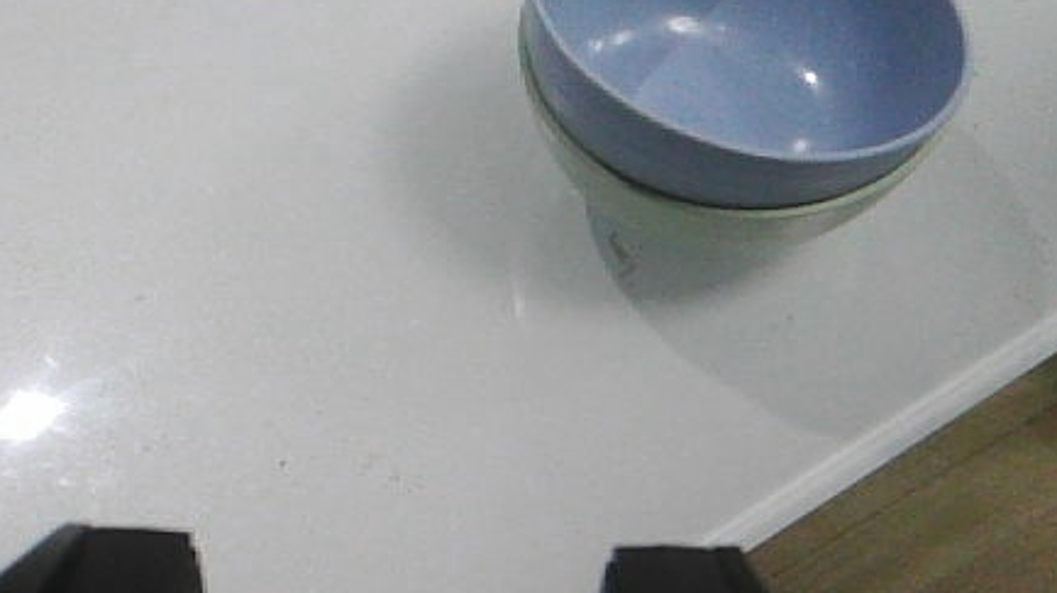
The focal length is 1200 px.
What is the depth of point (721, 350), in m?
0.383
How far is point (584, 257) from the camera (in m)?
0.403
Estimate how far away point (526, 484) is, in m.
0.365
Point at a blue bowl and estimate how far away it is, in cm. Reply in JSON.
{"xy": [735, 37], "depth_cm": 41.3}
